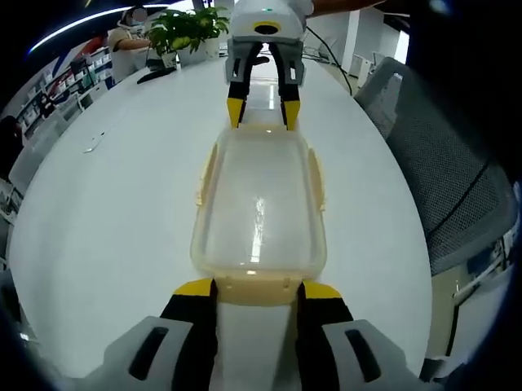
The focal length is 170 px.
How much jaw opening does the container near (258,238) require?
11.5 centimeters
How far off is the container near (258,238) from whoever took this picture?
14.2 centimeters
